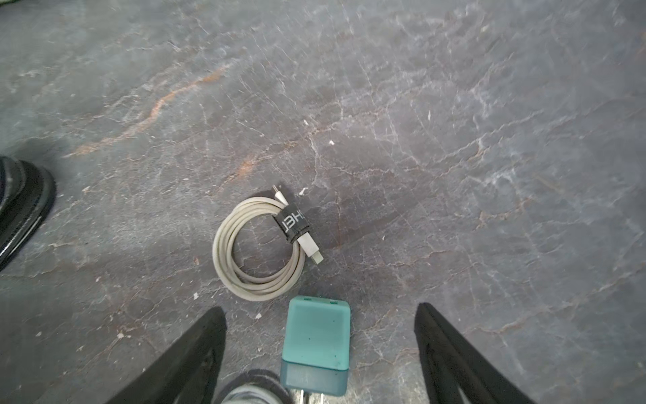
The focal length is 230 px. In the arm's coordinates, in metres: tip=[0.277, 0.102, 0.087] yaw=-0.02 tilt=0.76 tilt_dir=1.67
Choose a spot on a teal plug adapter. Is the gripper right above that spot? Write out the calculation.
Teal plug adapter: pixel (316, 344)
Spot straight below the gripper: (327, 305)
Error right in the picture ≈ -0.007 m
Error up in the picture ≈ -0.021 m
Picture right, in the arm's axes = (cos(yaw), sin(yaw)) = (cos(-0.02), sin(-0.02)) = (1.000, -0.020)
Picture up, in the arm's axes = (-sin(yaw), cos(yaw)) = (0.020, 1.000)
Move = error right × picture right + error up × picture up = -0.007 × (1.000, -0.020) + (-0.021) × (0.020, 1.000) = (-0.007, -0.021) m
New position = tip + move = (0.277, 0.102) + (-0.007, -0.021) = (0.270, 0.081) m
Distance to move = √((-0.007)² + (-0.021)²) = 0.022 m
Lined up (within 0.02 m)? 0.022 ≥ 0.02, so no
